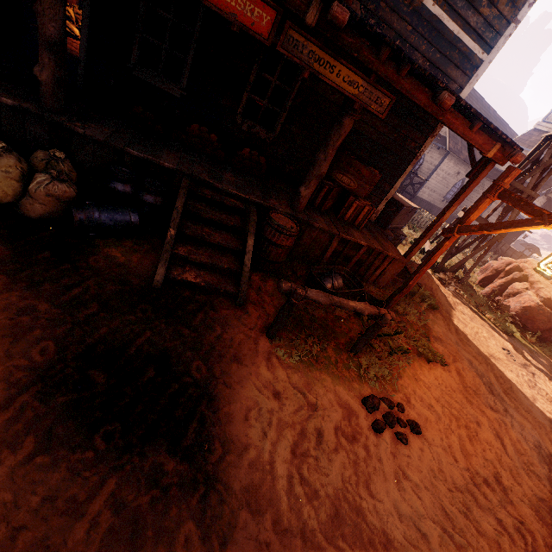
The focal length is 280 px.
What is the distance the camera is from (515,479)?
4016mm

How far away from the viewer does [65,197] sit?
3.64 metres

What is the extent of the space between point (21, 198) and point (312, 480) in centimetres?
474

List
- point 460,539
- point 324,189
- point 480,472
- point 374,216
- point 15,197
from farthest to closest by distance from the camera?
point 374,216 → point 324,189 → point 480,472 → point 15,197 → point 460,539

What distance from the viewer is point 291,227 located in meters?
4.75

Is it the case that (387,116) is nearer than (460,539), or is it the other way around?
(460,539)

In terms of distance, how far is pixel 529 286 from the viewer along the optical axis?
10547 millimetres

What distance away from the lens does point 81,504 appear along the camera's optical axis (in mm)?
1879

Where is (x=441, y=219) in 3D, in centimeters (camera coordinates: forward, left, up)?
(599, -359, 123)

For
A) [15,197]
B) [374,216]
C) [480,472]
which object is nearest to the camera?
[15,197]

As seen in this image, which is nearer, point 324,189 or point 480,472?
point 480,472

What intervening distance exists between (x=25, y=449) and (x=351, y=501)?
9.16ft

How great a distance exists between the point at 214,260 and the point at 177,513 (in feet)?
9.42

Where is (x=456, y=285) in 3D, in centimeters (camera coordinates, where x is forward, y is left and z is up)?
(977, -639, -35)

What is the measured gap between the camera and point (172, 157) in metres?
4.59

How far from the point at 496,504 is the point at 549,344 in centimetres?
976

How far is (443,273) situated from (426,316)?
4.00 metres

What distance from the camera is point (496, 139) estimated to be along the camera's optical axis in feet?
16.9

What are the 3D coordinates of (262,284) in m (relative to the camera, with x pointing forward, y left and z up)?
(4.87, 0.24, -0.14)

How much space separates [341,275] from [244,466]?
4.38 metres

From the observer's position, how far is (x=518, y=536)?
3.29 meters

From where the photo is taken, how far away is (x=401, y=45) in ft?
17.9

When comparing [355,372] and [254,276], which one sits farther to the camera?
[254,276]
